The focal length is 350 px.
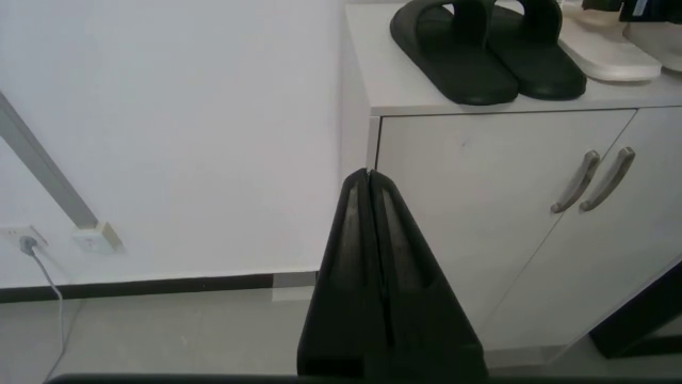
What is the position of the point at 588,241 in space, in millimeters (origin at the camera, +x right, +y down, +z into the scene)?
(340, 60, 465)

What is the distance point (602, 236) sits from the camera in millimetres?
460

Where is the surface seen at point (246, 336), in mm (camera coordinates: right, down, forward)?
(-230, 351, 873)

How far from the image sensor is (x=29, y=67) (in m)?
0.50

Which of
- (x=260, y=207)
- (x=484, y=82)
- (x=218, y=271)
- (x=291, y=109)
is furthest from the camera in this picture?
(x=218, y=271)

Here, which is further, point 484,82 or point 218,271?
point 218,271

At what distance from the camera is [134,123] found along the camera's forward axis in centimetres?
57.9

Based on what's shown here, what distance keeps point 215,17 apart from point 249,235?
0.47 meters

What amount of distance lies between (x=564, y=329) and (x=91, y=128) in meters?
0.96

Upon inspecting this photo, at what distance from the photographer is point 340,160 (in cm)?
66.2

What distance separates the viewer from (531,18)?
364mm

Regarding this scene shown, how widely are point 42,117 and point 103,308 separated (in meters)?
0.56

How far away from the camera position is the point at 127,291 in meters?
0.91

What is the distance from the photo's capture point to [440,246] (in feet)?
1.42

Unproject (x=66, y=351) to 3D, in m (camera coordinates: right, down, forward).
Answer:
(-0.657, 0.374, 0.837)

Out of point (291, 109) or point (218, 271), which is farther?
point (218, 271)

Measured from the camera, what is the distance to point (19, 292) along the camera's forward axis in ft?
2.89

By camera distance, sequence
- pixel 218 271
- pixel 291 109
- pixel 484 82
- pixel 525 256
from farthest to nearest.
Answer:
pixel 218 271
pixel 291 109
pixel 525 256
pixel 484 82

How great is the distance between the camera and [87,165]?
0.63m

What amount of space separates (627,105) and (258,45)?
0.45 meters

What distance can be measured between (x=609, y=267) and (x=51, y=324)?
47.66 inches

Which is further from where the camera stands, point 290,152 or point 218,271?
point 218,271

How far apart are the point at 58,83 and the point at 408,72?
1.749ft
